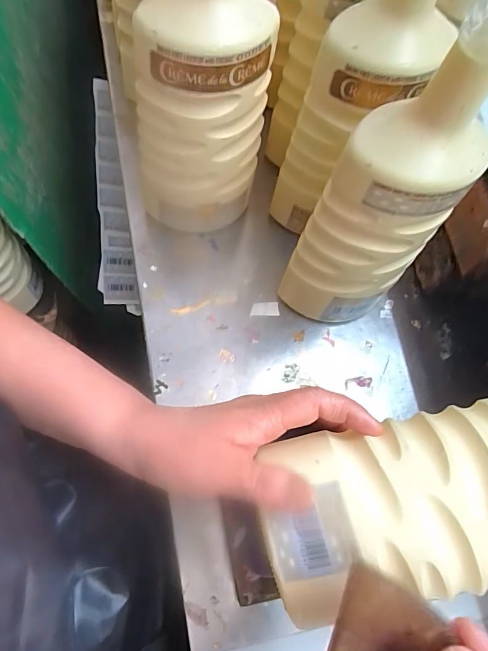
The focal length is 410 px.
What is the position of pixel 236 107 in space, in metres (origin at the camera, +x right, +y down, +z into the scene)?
(-0.007, -0.154, 0.325)

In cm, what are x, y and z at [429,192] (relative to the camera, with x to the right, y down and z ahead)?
(11.0, -7.6, 26.4)

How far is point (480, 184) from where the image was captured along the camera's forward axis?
1.176 feet

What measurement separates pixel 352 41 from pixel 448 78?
0.310ft

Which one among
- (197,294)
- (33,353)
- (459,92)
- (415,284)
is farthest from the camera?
(415,284)

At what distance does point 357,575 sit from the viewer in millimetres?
174

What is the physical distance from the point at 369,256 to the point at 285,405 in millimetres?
138

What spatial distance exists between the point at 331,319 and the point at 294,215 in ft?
0.365

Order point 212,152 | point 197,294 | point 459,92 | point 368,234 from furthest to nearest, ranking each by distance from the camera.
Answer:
point 197,294 → point 212,152 → point 368,234 → point 459,92

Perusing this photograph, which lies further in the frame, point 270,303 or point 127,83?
point 127,83

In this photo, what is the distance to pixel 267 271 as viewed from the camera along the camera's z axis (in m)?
0.425

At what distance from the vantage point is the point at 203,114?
0.324 meters

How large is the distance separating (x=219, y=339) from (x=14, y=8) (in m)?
0.545

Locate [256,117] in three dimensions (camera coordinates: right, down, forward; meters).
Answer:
(0.008, -0.158, 0.348)

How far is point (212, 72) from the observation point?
0.297 m

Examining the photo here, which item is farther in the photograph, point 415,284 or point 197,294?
point 415,284

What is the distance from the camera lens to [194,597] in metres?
0.285

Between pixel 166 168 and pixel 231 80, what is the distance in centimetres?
8.9

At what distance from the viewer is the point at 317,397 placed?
0.790 feet

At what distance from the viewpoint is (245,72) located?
30.6cm

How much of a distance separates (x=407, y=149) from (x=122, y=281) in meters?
0.406

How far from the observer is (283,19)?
430mm

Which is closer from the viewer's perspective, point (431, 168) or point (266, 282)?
point (431, 168)
